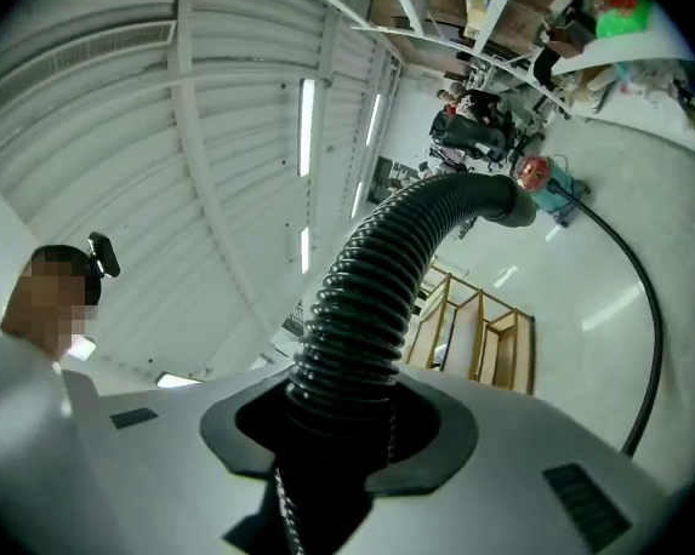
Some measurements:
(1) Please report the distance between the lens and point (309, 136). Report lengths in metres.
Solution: 1.985 metres from the camera.
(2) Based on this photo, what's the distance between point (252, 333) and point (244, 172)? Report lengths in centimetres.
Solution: approx 333.2 centimetres
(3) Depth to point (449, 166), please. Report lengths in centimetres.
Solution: Estimated at 270.2 centimetres.
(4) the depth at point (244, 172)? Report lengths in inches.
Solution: Close to 74.2 inches.
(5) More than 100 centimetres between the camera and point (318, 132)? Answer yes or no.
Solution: yes
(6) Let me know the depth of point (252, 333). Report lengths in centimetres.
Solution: Roughly 379.2 centimetres from the viewpoint.
